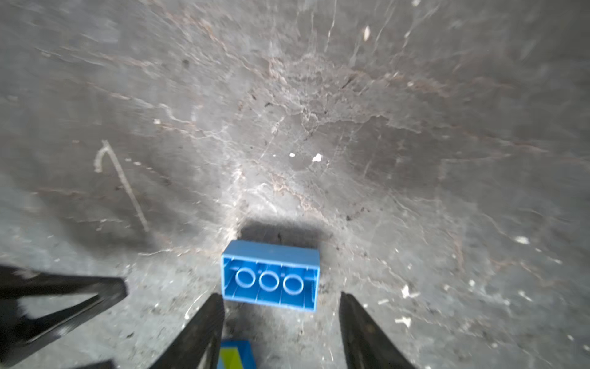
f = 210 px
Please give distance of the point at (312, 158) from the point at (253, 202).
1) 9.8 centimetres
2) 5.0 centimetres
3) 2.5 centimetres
2
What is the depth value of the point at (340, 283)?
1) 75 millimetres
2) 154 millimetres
2
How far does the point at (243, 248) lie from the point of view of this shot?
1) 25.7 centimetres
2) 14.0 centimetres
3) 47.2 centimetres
2
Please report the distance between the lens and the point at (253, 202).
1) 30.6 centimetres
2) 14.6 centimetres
2
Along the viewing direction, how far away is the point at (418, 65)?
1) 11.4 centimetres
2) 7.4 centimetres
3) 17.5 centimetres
1
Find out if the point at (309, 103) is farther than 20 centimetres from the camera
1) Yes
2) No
2
